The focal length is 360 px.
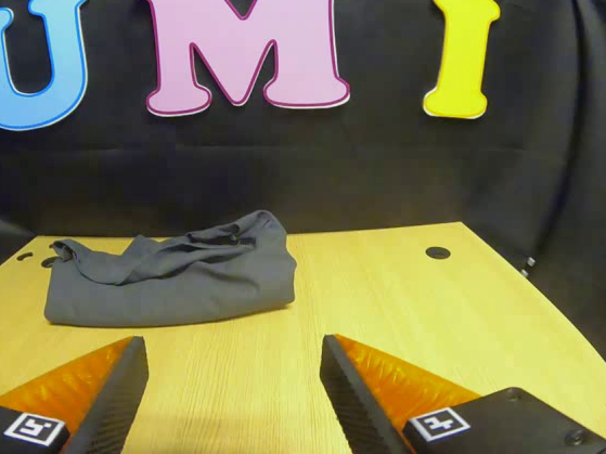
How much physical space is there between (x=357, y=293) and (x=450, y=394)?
19.62 inches

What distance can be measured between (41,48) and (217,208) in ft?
1.73

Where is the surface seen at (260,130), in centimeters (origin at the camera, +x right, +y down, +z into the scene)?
(-7.4, -20.0, 61.5)

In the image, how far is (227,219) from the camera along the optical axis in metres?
0.75

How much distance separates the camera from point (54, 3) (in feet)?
1.23

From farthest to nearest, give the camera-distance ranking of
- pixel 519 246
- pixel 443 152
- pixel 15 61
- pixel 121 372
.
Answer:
pixel 519 246, pixel 443 152, pixel 15 61, pixel 121 372

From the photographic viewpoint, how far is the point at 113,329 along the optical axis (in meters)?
0.47

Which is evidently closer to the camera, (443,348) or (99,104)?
(443,348)

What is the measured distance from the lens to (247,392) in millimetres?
389

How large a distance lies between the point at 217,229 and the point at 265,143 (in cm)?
23.5

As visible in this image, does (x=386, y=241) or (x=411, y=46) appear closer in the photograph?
(x=411, y=46)

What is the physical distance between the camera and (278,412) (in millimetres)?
363

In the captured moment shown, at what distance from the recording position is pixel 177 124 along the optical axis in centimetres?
57.9

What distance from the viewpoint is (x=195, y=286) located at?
0.56 meters

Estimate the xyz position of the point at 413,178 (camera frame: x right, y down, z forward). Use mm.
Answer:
(247, -115, 739)

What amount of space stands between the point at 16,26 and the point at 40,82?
0.15m

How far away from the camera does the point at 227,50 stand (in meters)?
0.50

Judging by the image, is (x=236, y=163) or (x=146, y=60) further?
(x=236, y=163)

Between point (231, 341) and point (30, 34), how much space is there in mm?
715

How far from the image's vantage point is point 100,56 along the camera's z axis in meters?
0.47

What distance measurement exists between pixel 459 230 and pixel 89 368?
85.2 cm

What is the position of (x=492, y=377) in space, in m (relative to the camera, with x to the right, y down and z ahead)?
(0.276, 0.238, 0.391)

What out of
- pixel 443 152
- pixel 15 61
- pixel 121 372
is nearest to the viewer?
pixel 121 372
